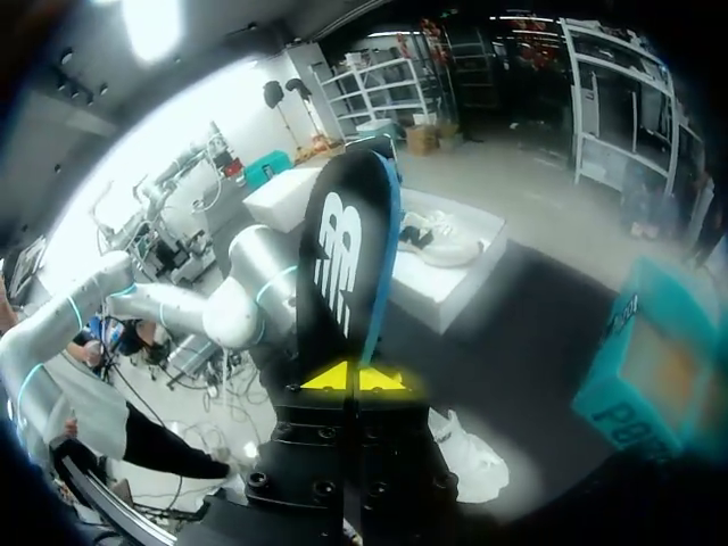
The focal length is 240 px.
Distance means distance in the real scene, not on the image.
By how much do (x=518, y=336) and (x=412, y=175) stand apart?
2586mm

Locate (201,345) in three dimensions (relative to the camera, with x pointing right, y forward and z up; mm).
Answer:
(-1218, 1552, -559)

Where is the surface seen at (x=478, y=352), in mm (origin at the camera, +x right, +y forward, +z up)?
(228, 394, -146)

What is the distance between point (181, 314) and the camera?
15.54 inches

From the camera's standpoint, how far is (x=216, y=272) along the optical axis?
8.807 ft

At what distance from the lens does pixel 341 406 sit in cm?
7.7

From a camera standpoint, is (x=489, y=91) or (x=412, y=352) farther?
(x=489, y=91)

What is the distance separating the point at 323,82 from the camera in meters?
3.583

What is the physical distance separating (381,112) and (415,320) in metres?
4.165

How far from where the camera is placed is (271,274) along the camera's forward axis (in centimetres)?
36.0

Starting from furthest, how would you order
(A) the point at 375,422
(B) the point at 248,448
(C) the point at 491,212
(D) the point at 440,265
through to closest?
1. (C) the point at 491,212
2. (B) the point at 248,448
3. (D) the point at 440,265
4. (A) the point at 375,422

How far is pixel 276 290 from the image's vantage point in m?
0.355

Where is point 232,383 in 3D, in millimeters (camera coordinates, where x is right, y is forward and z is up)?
(-906, 1458, -801)

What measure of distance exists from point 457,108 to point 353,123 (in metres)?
2.452

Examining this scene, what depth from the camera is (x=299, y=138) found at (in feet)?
13.054

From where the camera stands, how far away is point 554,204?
153.1 cm

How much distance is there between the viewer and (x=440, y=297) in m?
0.507

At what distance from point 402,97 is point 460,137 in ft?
4.273

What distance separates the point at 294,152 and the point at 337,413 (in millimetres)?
4765

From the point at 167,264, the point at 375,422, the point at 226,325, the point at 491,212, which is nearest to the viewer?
the point at 375,422

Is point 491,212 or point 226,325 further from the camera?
point 491,212

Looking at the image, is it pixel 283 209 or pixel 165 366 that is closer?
pixel 283 209

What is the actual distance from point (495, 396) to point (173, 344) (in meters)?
2.113
